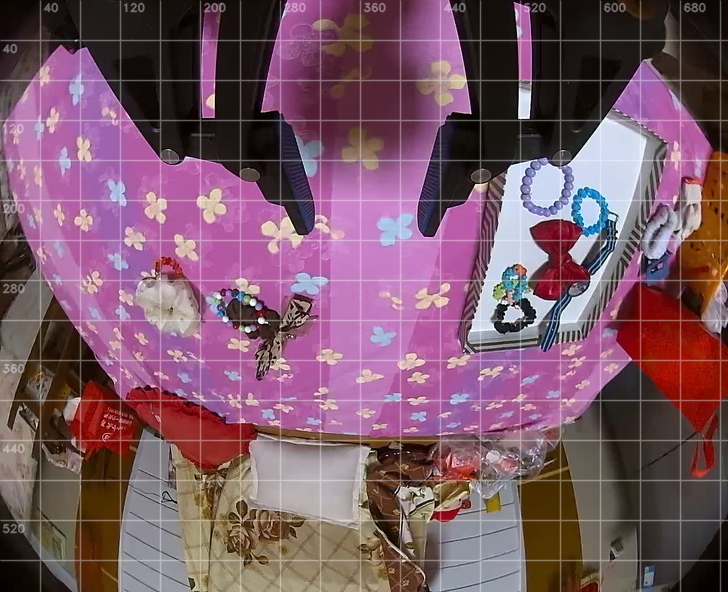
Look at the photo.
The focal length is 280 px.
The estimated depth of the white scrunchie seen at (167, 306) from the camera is 31.6 cm.
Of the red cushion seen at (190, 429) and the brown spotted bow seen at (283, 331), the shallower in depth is the brown spotted bow.
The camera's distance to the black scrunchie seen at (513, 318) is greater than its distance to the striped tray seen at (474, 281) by 5.7 cm.
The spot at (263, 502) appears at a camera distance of 79.6 cm.
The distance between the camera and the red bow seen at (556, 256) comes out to 27.7 cm.
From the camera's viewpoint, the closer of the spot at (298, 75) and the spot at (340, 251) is the spot at (298, 75).
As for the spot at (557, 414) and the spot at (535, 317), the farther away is the spot at (557, 414).
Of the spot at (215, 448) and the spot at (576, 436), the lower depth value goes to the spot at (215, 448).
